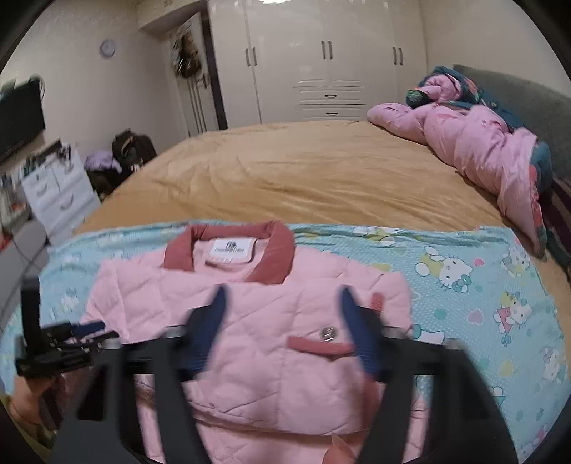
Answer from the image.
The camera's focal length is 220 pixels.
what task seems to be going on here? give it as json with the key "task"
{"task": "folding or laying out a pink garment on a bed"}
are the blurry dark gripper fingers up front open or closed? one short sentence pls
the gripper is open, with a wide gap between its fingers.
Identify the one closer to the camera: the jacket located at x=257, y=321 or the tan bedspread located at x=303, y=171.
jacket
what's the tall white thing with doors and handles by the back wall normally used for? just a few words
storing clothes
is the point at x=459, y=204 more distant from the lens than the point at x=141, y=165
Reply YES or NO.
NO
